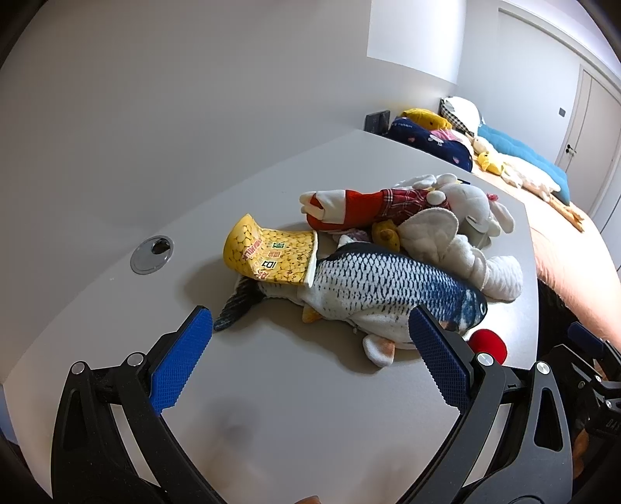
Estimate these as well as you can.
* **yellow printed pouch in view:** yes
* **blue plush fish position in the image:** (389, 286)
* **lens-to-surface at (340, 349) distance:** 20 centimetres
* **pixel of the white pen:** not found
